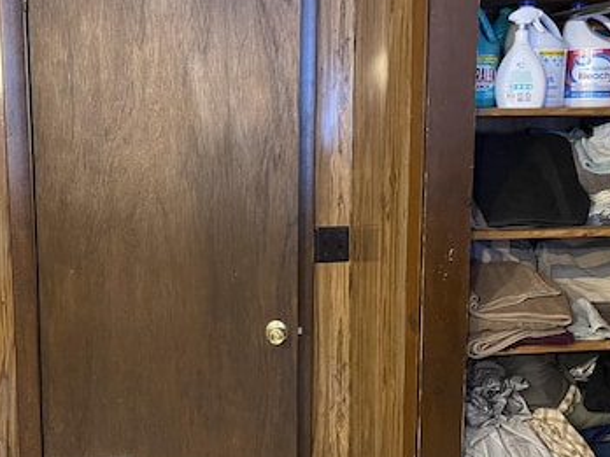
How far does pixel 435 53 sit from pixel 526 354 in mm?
925

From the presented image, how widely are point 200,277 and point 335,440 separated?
2.17 ft

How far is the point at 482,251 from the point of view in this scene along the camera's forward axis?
2358 millimetres

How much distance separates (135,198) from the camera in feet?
7.52

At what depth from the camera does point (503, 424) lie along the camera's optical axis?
2.25 metres

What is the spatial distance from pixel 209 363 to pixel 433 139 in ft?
2.96

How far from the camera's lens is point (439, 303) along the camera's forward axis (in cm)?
201

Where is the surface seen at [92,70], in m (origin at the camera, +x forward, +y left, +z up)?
(2.24, 0.57, 0.42)

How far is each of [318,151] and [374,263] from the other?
1.21ft

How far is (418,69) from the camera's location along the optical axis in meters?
1.95

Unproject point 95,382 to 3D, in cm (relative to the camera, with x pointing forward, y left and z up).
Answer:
(235, 59, -43)

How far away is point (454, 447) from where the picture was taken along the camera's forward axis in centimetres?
208

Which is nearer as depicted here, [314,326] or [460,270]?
[460,270]

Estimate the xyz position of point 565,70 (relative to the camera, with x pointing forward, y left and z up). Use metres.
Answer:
(2.25, -0.66, 0.40)

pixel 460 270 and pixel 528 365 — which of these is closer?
pixel 460 270

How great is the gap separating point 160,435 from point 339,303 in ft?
2.09

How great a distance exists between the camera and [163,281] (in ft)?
7.63

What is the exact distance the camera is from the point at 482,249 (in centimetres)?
236

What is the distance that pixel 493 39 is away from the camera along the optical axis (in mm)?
2215

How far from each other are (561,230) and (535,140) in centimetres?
28
